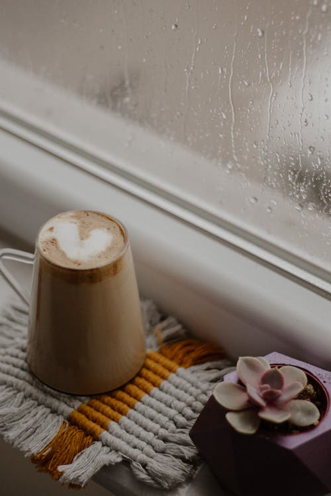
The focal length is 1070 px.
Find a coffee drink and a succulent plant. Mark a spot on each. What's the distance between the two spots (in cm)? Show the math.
Coffee drink: pixel (85, 305), depth ≈ 76.9 cm
Succulent plant: pixel (265, 396), depth ≈ 71.9 cm
Gap across the image ≈ 13.7 cm
Depth gap = 76.9 − 71.9 = 5.0 cm
Straight-line distance = √(gap across the image² + depth gap²) = √(13.7² + 5.0²) = 14.6 cm
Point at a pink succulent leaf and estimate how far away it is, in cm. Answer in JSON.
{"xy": [243, 420], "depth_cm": 71.8}
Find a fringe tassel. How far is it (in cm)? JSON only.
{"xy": [88, 463], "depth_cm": 78.6}
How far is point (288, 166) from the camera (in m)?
0.820
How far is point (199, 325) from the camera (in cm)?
88.1
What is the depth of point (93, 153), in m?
0.945
